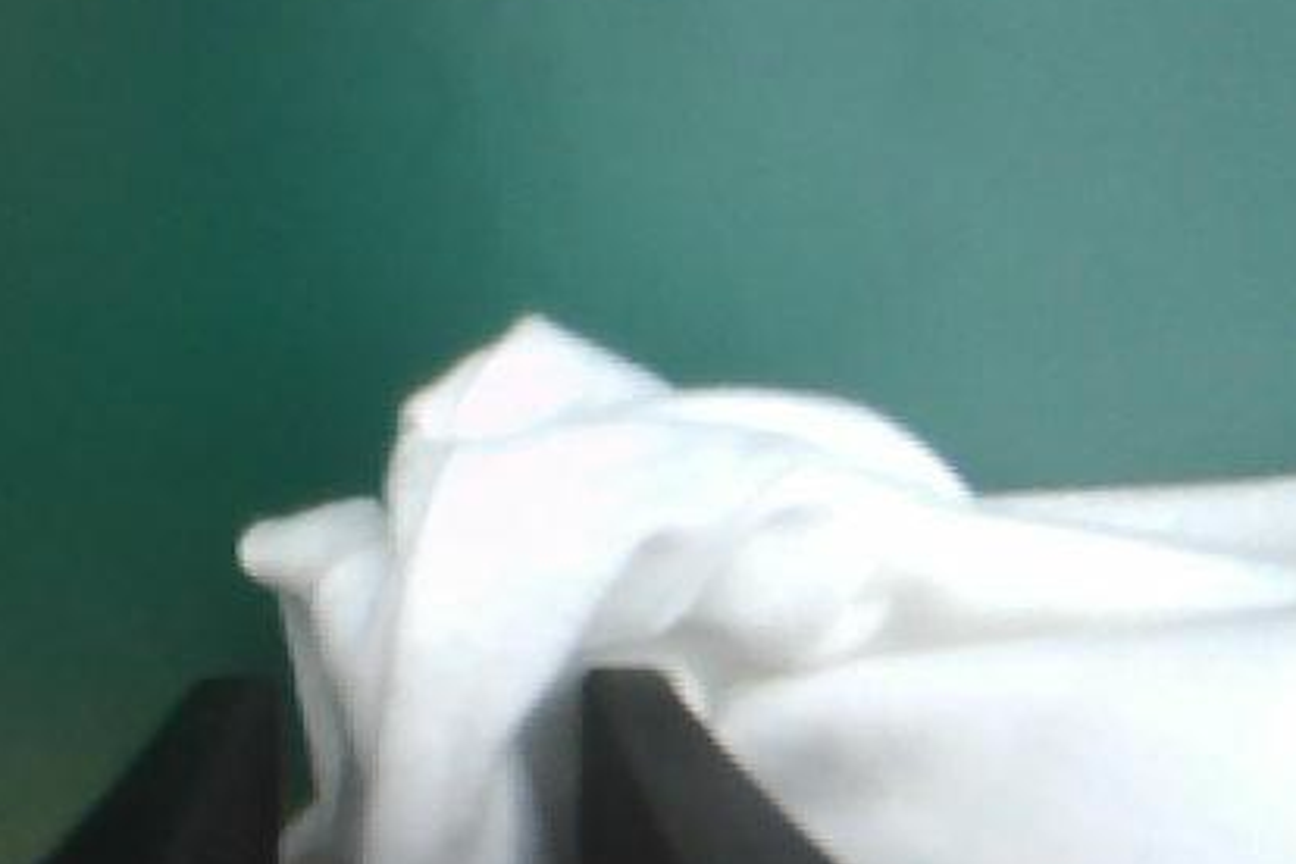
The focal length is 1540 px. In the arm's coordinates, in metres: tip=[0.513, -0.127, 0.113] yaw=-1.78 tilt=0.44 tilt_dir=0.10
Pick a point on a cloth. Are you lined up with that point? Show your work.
Cloth: at (1109, 734)
Where the gripper would land: (439, 783)
Error right in the picture ≈ 0.052 m
Error up in the picture ≈ 0.003 m
Picture right, in the arm's axes = (cos(yaw), sin(yaw)) = (cos(-1.78), sin(-1.78)) = (-0.208, -0.978)
Picture up, in the arm's axes = (-sin(yaw), cos(yaw)) = (0.978, -0.208)
Move = error right × picture right + error up × picture up = 0.052 × (-0.208, -0.978) + 0.003 × (0.978, -0.208) = (-0.008, -0.051) m
New position = tip + move = (0.513, -0.127) + (-0.008, -0.051) = (0.505, -0.178) m
Length of the move = √((-0.008)² + (-0.051)²) = 0.052 m
Lined up (within 0.02 m)? 0.052 ≥ 0.02, so no
